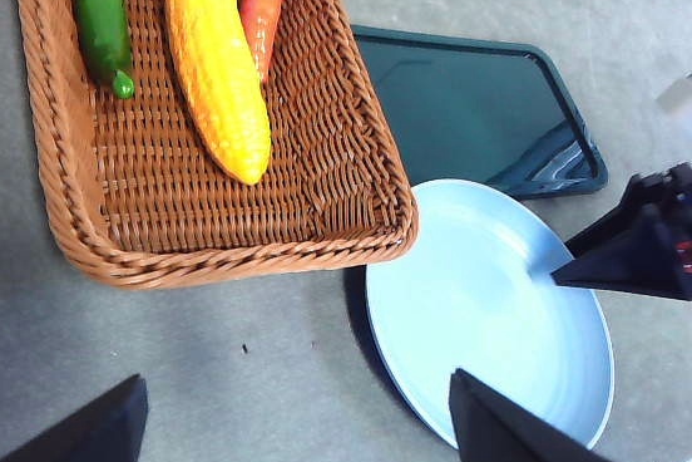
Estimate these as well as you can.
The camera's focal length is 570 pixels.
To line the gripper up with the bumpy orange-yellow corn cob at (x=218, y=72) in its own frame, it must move 5.2 cm up.
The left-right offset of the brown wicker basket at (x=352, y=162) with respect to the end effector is 3.1 cm right.
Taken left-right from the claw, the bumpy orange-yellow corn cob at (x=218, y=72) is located 4.7 cm left.
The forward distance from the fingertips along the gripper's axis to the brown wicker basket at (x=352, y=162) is 24.3 cm.
